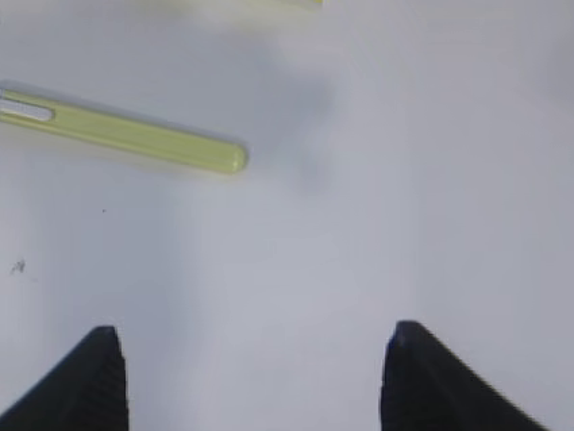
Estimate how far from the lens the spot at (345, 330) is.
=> It's about 12.9 in away.
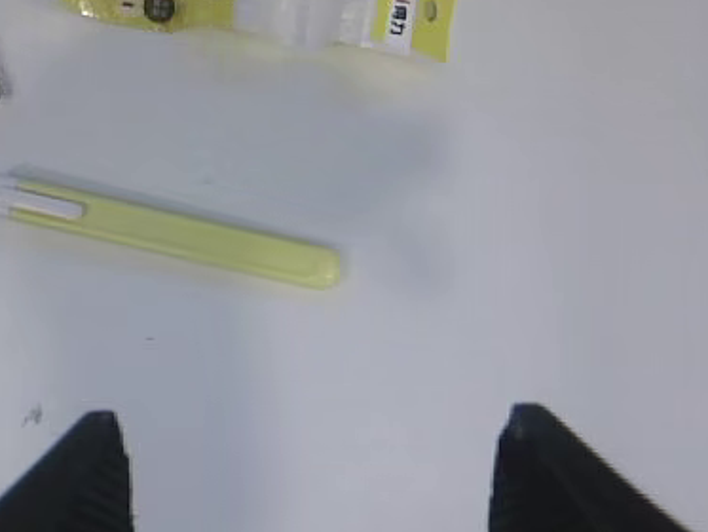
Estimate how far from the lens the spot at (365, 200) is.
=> It's about 13.1 in away.
